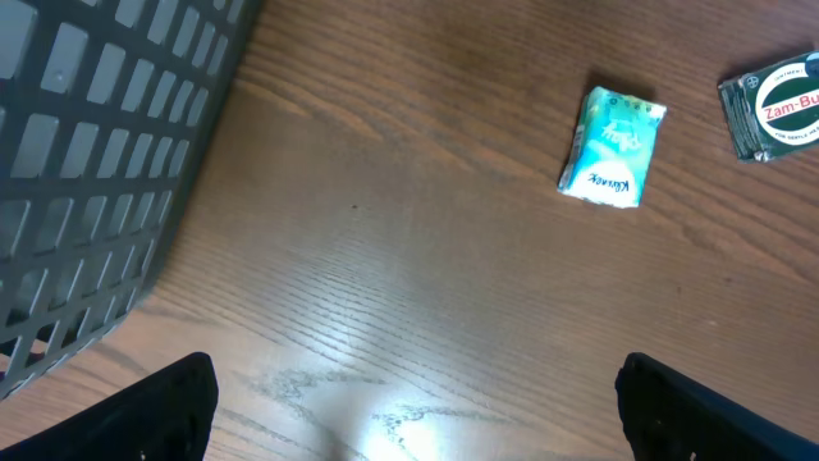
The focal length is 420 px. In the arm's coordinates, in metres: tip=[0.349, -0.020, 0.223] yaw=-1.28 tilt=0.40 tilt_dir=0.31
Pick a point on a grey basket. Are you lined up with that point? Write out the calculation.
Grey basket: pixel (118, 65)
Going straight down, the gripper lands at: (414, 257)
Offset right in the image ≈ -0.132 m
Offset up in the image ≈ 0.101 m
Image right, in the arm's axes = (cos(yaw), sin(yaw)) = (cos(-1.28), sin(-1.28)) = (0.287, -0.958)
Image up, in the arm's axes = (-sin(yaw), cos(yaw)) = (0.958, 0.287)
Move = offset right * image right + offset up * image up = -0.132 * (0.287, -0.958) + 0.101 * (0.958, 0.287) = (0.059, 0.155) m
Target = tip + move = (0.349, -0.020) + (0.059, 0.155) = (0.408, 0.135) m
Length of the move = sqrt(0.059^2 + 0.155^2) = 0.166 m
Lined up (within 0.02 m)? 0.166 >= 0.02, so no
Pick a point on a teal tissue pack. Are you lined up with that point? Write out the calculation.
Teal tissue pack: pixel (621, 119)
Going straight down, the gripper lands at: (414, 257)
Offset right in the image ≈ 0.140 m
Offset up in the image ≈ 0.101 m
Image right, in the arm's axes = (cos(yaw), sin(yaw)) = (cos(-1.28), sin(-1.28)) = (0.287, -0.958)
Image up, in the arm's axes = (-sin(yaw), cos(yaw)) = (0.958, 0.287)
Move = offset right * image right + offset up * image up = 0.140 * (0.287, -0.958) + 0.101 * (0.958, 0.287) = (0.137, -0.105) m
Target = tip + move = (0.349, -0.020) + (0.137, -0.105) = (0.486, -0.125) m
Length of the move = sqrt(0.137^2 + (-0.105)^2) = 0.173 m
Lined up (within 0.02 m)? 0.173 >= 0.02, so no
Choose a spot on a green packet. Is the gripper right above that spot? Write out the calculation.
Green packet: pixel (769, 96)
Going straight down, the gripper lands at: (414, 257)
Offset right in the image ≈ 0.245 m
Offset up in the image ≈ 0.119 m
Image right, in the arm's axes = (cos(yaw), sin(yaw)) = (cos(-1.28), sin(-1.28)) = (0.287, -0.958)
Image up, in the arm's axes = (-sin(yaw), cos(yaw)) = (0.958, 0.287)
Move = offset right * image right + offset up * image up = 0.245 * (0.287, -0.958) + 0.119 * (0.958, 0.287) = (0.184, -0.201) m
Target = tip + move = (0.349, -0.020) + (0.184, -0.201) = (0.533, -0.221) m
Length of the move = sqrt(0.184^2 + (-0.201)^2) = 0.273 m
Lined up (within 0.02 m)? 0.273 >= 0.02, so no
